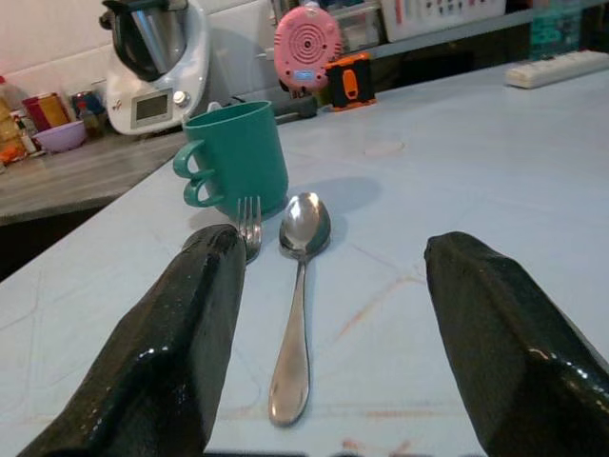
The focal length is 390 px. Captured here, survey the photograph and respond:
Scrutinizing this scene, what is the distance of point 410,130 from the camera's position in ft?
1.603

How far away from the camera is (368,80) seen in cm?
67.2

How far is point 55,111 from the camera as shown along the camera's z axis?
116.8cm

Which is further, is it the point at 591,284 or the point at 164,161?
the point at 164,161

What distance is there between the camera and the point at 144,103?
928 millimetres

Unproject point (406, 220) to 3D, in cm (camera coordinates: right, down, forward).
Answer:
(7.6, -0.2, 28.9)

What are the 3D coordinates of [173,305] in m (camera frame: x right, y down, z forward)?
(-0.022, 0.014, 0.065)

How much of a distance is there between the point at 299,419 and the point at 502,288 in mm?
126

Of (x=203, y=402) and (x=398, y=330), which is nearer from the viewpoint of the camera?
(x=203, y=402)

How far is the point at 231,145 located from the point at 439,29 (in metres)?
0.586

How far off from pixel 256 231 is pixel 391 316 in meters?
0.145

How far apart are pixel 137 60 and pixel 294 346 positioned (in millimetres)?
915

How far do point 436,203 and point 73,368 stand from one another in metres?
0.271

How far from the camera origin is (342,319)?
8.30 inches

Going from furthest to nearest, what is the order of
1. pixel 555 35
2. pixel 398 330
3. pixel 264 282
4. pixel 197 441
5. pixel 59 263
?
pixel 555 35, pixel 59 263, pixel 264 282, pixel 398 330, pixel 197 441

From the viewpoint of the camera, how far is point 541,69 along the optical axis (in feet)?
1.770

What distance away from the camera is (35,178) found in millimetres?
840

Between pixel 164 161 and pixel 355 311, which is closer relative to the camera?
pixel 355 311

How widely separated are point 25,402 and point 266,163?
224 mm

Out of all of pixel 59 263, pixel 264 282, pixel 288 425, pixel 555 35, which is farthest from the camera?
pixel 555 35

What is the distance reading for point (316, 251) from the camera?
0.908 ft

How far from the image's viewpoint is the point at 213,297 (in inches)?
2.86

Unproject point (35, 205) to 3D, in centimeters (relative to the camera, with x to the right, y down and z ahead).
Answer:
(-43.7, -2.9, 62.4)
